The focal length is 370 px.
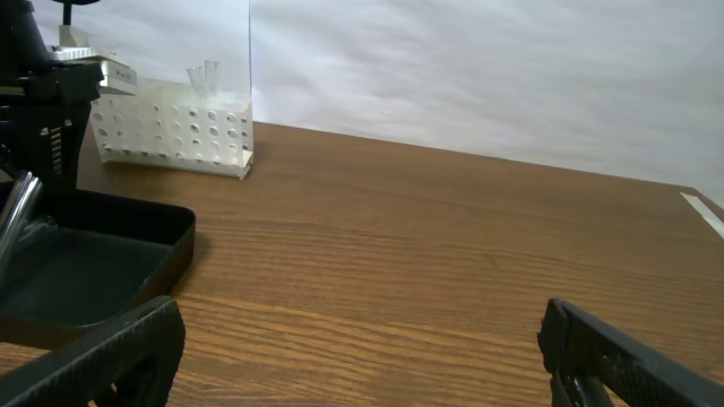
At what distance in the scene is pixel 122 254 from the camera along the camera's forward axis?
331 mm

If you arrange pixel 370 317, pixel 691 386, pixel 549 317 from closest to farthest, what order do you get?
pixel 691 386
pixel 549 317
pixel 370 317

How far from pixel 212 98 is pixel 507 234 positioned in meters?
0.389

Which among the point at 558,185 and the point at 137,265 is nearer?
the point at 137,265

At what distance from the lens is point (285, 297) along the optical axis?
1.040ft

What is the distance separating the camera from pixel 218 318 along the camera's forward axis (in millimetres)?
290

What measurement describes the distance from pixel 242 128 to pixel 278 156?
0.282 feet

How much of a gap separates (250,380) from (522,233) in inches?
13.65

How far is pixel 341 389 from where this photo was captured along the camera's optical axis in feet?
0.838

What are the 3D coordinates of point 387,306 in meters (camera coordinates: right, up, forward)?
(0.024, -0.087, 0.324)

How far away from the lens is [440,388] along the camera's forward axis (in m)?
0.266

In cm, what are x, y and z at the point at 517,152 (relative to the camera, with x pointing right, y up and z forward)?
(26.5, 9.3, 62.2)

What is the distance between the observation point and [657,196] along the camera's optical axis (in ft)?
1.940

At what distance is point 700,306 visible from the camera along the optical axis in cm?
38.0

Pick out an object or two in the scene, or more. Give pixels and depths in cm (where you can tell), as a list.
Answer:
- rack [175, 135]: 44.5 cm
- test tube [14, 221]

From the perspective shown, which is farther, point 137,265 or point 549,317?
point 137,265

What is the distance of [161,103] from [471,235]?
392mm

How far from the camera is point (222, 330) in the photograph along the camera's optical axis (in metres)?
0.281
